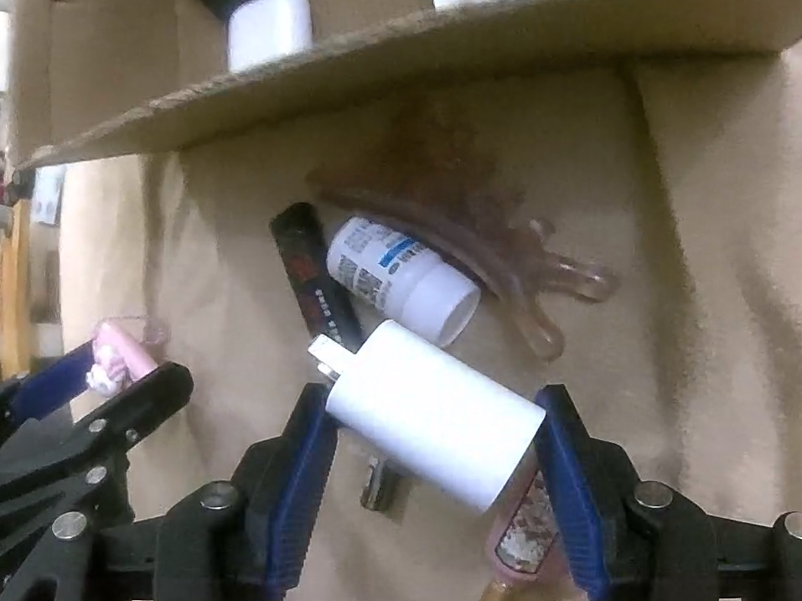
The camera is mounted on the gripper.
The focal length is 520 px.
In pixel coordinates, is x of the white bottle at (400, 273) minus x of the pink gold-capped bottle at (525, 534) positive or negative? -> negative
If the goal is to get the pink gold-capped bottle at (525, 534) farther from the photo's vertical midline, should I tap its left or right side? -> left
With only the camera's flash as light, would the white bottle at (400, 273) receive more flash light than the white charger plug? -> no
